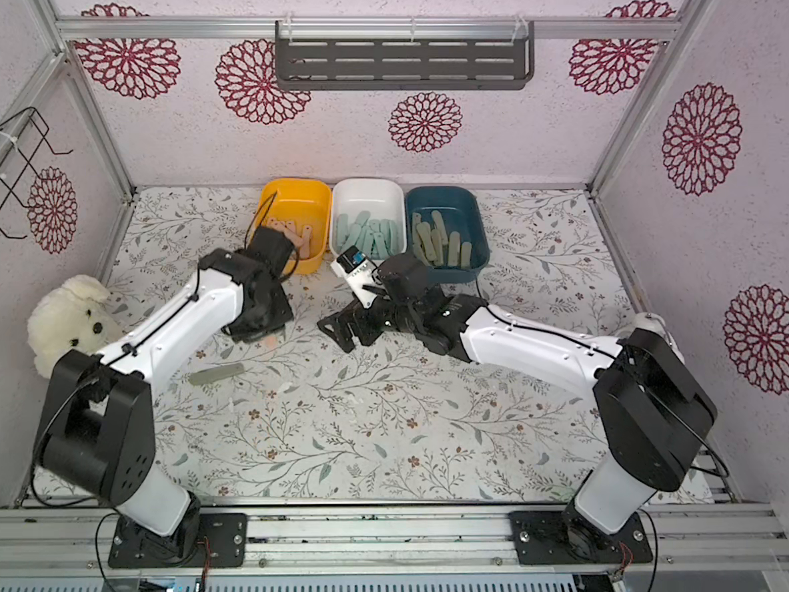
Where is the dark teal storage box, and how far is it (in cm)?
(461, 207), 116.3 cm
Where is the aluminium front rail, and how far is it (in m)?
(94, 536), 0.709 m
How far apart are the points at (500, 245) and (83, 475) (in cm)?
92.6
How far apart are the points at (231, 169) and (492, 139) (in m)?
0.638
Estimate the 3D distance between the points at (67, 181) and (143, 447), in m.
0.741
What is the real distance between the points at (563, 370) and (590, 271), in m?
0.642
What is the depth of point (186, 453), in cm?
84.1
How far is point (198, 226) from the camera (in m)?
1.172
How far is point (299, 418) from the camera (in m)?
0.880
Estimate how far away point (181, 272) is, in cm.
107.8
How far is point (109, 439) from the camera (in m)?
0.438
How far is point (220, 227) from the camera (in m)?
1.167
